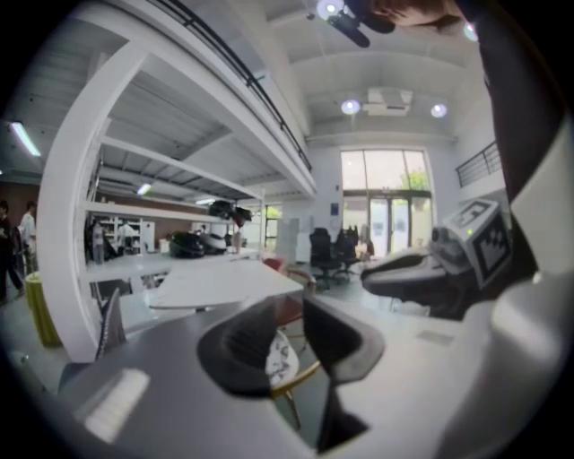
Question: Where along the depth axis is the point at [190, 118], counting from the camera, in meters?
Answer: 1.32 m

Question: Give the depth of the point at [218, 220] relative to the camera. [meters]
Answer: 1.28 m

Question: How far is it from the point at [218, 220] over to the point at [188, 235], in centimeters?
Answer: 35 cm

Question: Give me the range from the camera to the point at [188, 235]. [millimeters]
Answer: 1175 mm

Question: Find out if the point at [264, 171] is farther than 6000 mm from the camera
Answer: no

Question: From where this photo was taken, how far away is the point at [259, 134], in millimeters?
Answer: 1682 mm

